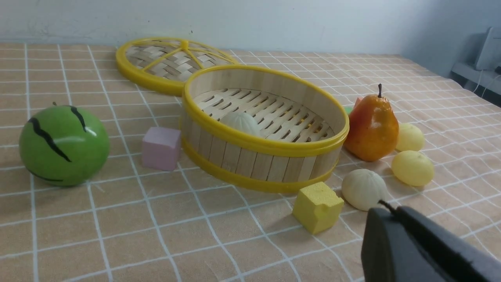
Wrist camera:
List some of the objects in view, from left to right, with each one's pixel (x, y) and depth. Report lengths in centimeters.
- green watermelon toy: [65, 145]; 30.7 cm
- purple cube: [161, 146]; 37.7 cm
- bamboo steamer lid: [163, 65]; 57.9 cm
- white dumpling toy: [243, 122]; 39.5 cm
- bamboo steamer basket: [304, 130]; 48.5 cm
- yellow cube: [317, 207]; 34.7 cm
- white dumpling toy: [363, 188]; 39.2 cm
- yellow dumpling toy: [410, 137]; 53.1 cm
- yellow dumpling toy: [412, 168]; 45.6 cm

